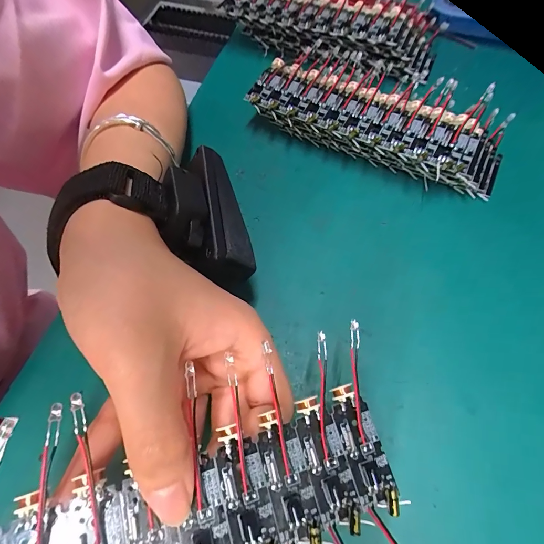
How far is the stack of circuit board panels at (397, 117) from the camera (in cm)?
23.8
